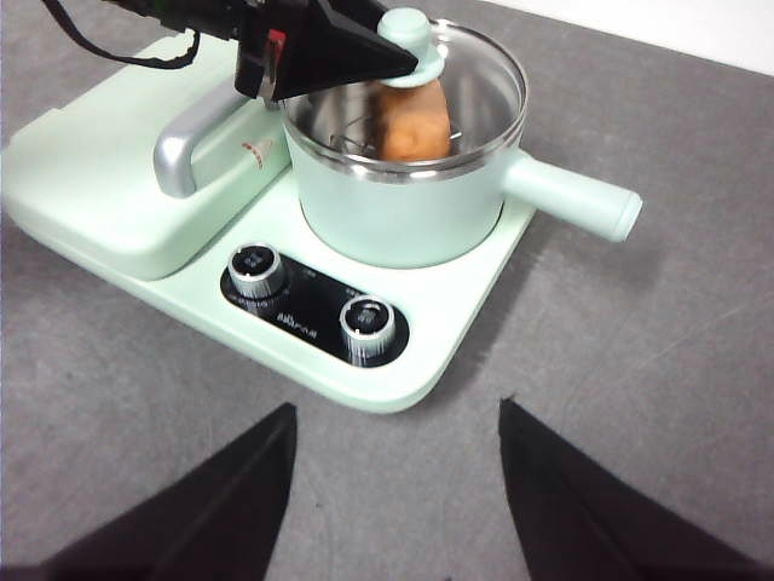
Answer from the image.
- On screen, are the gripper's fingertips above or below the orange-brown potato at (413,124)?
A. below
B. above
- A
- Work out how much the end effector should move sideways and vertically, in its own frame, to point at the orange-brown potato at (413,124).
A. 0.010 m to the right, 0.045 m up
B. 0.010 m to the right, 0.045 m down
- A
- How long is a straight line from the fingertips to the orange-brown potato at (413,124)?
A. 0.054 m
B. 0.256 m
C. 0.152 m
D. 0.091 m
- B
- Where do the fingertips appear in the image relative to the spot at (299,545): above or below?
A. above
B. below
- A
